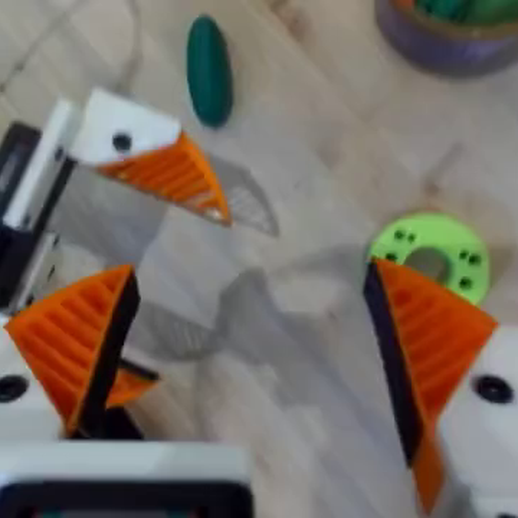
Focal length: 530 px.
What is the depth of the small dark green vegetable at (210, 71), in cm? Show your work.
True size ≈ 3.5 cm
Edge pixels: (187, 71), (230, 71)
Size in pixels = 230 - 187 = 43 px
Distance from the camera = focal length · true size / size in pixels = 530 · 3.5 / 43 = 43.1 cm
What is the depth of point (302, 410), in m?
0.439
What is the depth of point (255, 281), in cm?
44.4
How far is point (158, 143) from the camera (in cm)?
28.1
